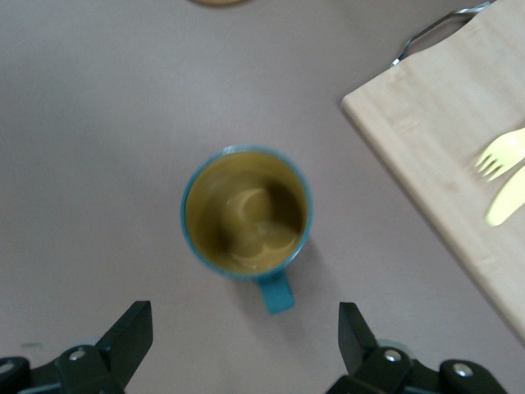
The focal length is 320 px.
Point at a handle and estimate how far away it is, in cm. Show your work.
Position in the image: (274, 286)
Edges: (262, 297), (290, 288)
Apparent size = √((290 - 262)² + (297 - 288)²) = 29 px
Physical size ≈ 1.8 cm
Distance from the camera = focal length × physical size / apparent size = 320 × 1.8 / 29 = 19.9 cm
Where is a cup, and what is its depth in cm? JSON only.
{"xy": [247, 209], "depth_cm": 29.4}
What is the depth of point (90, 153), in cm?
31.9
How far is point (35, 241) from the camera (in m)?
0.303
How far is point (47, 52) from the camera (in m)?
0.349
